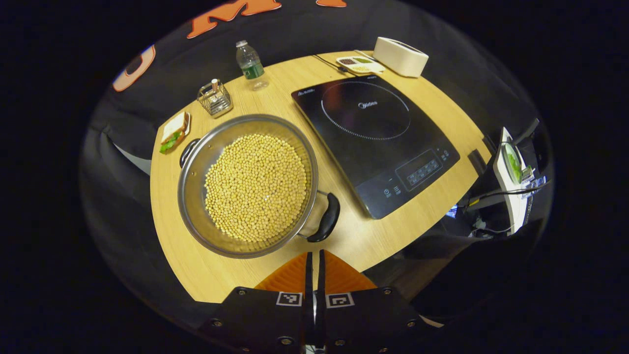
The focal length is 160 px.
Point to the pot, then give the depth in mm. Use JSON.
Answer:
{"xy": [248, 184], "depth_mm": 266}

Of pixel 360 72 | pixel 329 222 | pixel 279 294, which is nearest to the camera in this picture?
pixel 279 294

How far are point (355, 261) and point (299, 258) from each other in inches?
5.73

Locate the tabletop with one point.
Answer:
(442, 105)

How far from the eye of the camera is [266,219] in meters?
0.245

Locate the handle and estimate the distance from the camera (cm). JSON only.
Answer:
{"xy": [327, 218], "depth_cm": 20.3}

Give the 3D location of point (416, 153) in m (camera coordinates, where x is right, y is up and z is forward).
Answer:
(0.178, 0.053, 0.227)

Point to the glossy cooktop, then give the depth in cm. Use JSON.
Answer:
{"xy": [373, 143], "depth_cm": 24.1}

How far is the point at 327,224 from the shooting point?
200 mm

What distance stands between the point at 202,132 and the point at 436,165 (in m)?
0.563

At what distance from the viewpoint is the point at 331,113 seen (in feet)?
0.880

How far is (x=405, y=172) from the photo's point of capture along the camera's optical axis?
219mm

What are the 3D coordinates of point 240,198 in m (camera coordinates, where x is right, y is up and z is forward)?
(-0.134, -0.038, 0.261)

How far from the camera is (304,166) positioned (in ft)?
0.849

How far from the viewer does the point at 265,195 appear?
261mm

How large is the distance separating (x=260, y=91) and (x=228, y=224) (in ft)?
1.360

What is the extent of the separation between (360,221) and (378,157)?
0.122 meters

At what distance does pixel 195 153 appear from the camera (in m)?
0.235

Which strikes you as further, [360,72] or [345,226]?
[360,72]

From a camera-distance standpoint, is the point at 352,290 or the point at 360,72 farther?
the point at 360,72

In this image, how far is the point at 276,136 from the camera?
27.2 centimetres
